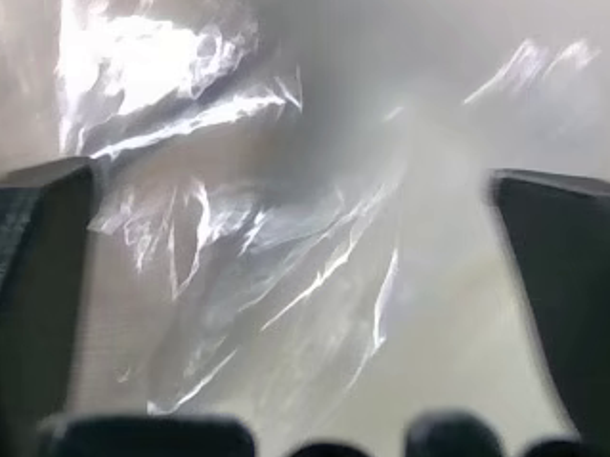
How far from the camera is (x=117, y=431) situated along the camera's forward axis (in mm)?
56

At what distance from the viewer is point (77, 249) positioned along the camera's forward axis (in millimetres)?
87

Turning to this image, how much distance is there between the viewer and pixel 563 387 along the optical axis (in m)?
0.09

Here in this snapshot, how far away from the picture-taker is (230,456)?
5.7cm

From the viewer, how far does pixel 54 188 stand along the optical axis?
7.8 cm

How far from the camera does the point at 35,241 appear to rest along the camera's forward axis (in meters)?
0.07
